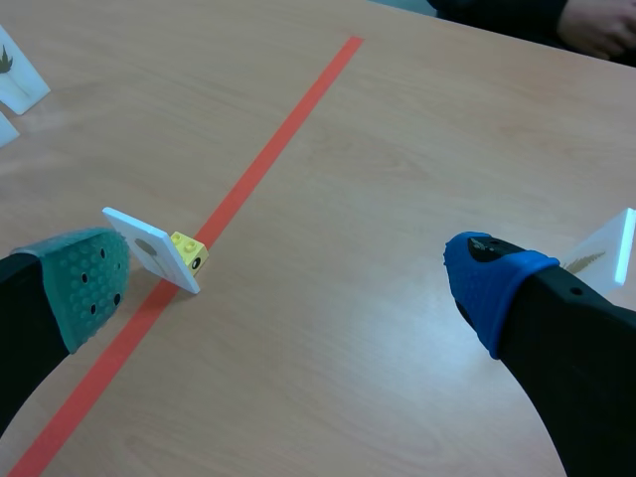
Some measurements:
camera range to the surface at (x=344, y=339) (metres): 0.324
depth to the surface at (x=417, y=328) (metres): 0.330
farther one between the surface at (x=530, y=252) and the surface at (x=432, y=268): surface at (x=432, y=268)
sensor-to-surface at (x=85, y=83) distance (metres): 0.481
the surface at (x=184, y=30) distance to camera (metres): 0.541
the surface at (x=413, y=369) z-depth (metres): 0.313
